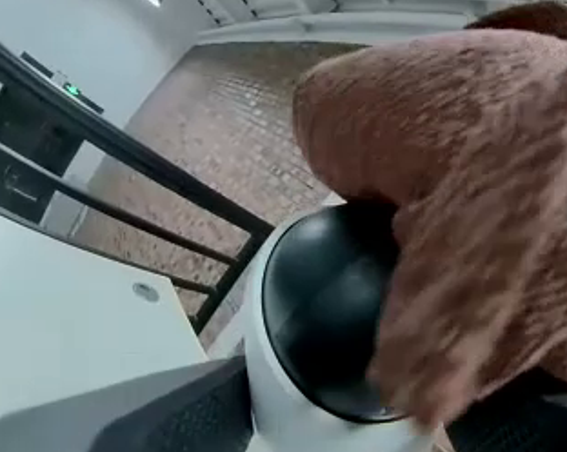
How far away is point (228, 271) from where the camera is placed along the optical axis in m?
1.291

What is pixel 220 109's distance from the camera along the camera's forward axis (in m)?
2.642

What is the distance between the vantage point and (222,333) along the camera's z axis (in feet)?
4.046

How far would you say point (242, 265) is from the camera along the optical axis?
1.294 meters

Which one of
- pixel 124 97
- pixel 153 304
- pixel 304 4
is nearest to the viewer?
pixel 153 304

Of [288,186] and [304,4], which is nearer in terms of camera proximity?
[288,186]

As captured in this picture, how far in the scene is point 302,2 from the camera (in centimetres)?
221.4

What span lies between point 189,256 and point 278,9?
130.35 inches

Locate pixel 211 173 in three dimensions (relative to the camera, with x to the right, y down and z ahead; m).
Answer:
(-0.571, -0.411, 2.190)

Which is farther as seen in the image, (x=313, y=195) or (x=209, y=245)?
(x=209, y=245)

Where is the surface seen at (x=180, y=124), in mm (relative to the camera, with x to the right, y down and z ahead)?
(-1226, -1172, 3150)

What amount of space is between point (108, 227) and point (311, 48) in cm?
304.8

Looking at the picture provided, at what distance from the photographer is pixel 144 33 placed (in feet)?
14.305

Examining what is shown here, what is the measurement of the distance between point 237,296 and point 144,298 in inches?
36.13

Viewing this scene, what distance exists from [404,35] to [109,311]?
210.4 centimetres

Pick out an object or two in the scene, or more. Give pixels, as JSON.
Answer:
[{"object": "brown knitted cloth", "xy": [526, 193]}]

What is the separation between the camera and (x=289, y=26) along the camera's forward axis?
95.20 inches

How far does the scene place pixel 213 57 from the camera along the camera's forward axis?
12.255 feet
